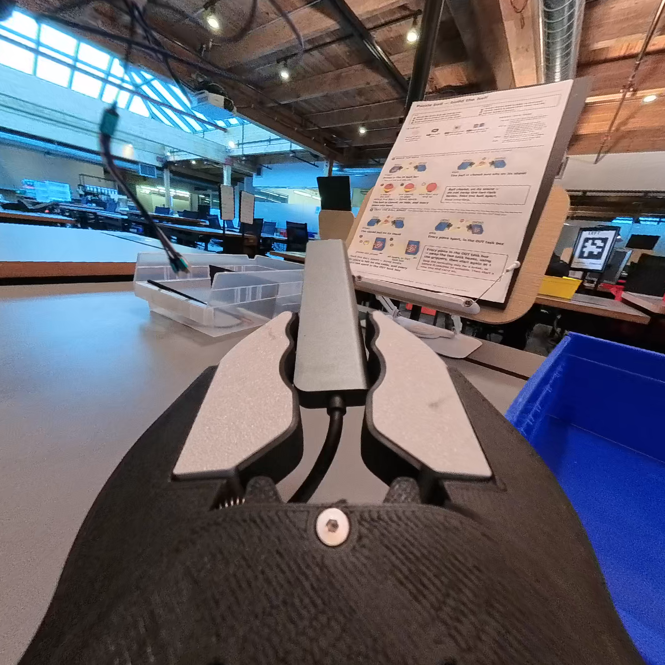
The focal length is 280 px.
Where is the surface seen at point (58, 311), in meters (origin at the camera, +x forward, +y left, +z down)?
(0.451, 0.444, -0.034)

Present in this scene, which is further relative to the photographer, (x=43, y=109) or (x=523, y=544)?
(x=43, y=109)

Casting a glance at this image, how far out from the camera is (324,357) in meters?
0.108

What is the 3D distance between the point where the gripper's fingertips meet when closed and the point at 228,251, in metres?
3.765

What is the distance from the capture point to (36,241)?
840 mm

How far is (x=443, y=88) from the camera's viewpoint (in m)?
4.707

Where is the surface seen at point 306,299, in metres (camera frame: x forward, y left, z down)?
(0.142, 0.014, -0.017)

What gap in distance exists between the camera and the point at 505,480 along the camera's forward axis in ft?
0.201

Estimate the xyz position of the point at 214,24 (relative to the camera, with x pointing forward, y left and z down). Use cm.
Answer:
(366.0, 154.7, -404.6)

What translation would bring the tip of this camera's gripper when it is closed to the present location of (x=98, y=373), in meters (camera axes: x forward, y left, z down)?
(0.156, 0.252, 0.052)

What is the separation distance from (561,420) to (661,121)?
22.687ft

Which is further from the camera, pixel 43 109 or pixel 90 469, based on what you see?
pixel 43 109

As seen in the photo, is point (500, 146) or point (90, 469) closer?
point (90, 469)

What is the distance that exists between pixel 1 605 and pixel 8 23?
7250mm

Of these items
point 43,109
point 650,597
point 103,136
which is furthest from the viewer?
point 43,109

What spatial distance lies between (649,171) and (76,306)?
7.873 m

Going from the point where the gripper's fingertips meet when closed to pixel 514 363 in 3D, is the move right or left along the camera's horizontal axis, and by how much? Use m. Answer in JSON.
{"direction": "right", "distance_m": 0.325}

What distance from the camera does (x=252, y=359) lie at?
0.096 meters

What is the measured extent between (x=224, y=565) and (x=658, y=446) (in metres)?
0.416

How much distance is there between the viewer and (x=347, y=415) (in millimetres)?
288

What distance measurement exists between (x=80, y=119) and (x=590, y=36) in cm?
747.3

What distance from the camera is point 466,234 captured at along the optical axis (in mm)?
456

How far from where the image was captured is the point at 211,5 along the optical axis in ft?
11.491

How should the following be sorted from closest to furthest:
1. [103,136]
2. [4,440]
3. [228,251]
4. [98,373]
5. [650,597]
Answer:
1. [650,597]
2. [4,440]
3. [98,373]
4. [103,136]
5. [228,251]

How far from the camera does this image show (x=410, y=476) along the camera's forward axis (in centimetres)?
6.6

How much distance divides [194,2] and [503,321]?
558.2 cm

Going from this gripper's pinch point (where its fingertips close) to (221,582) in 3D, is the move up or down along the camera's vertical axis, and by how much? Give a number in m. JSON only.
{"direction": "down", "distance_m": 0.047}
